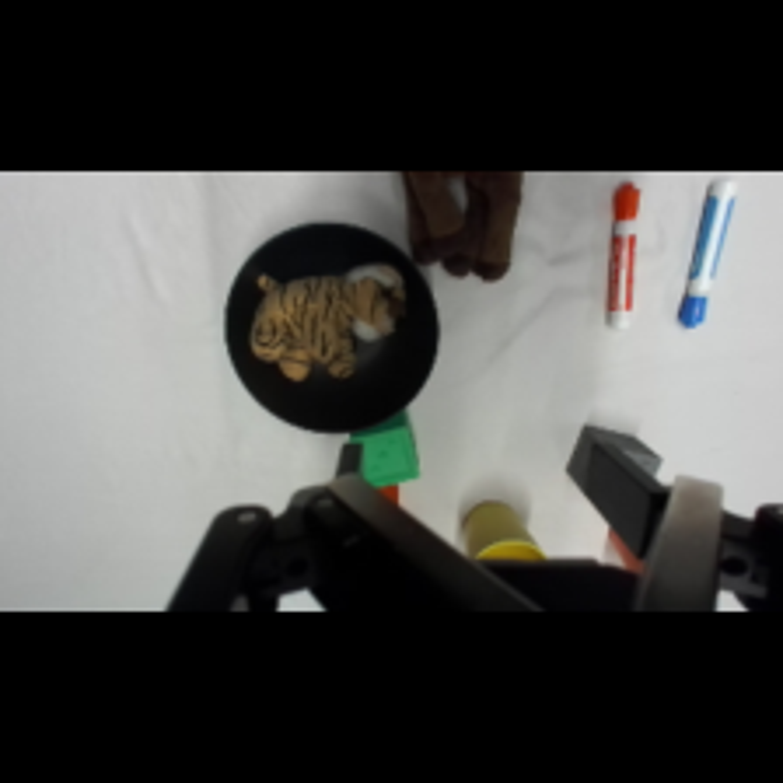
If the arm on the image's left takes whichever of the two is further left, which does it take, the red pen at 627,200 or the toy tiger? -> The toy tiger
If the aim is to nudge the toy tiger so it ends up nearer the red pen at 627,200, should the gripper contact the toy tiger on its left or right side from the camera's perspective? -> Left
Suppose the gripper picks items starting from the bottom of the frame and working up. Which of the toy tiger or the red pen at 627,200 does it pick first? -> The toy tiger
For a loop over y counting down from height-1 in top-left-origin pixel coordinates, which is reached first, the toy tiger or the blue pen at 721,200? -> The toy tiger
